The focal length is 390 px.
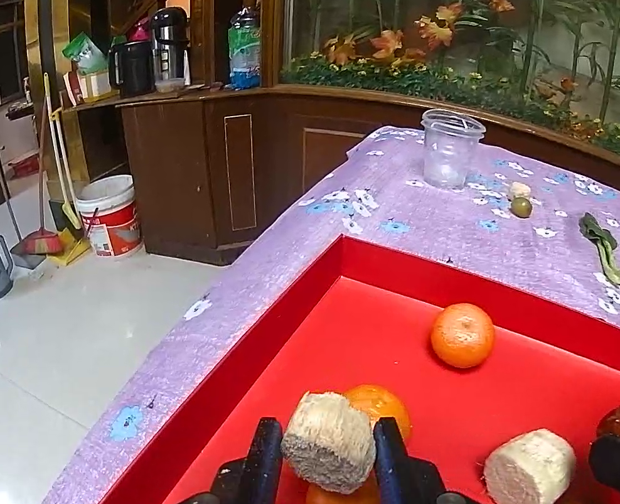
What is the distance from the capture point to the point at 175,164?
4.766 ft

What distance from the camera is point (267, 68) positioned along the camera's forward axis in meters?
1.331

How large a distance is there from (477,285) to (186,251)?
1576mm

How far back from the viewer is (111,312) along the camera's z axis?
1.389 m

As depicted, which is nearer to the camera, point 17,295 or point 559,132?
point 559,132

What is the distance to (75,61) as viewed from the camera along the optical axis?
1.373 meters

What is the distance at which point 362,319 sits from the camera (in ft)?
0.781

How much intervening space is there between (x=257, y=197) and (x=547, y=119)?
1161mm

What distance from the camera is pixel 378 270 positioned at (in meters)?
0.261

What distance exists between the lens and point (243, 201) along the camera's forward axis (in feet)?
5.139

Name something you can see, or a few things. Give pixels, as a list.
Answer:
- red tray (487, 301)

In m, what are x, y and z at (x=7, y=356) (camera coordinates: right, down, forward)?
(-1.229, 0.343, 1.163)

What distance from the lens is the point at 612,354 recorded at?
19.4 cm

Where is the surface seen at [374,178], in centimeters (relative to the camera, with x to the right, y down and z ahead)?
(7.3, -8.7, 43.9)

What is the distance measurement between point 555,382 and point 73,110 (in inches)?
76.66

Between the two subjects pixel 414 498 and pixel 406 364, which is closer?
pixel 414 498

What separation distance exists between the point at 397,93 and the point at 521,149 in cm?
46.2

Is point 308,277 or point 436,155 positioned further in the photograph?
point 436,155
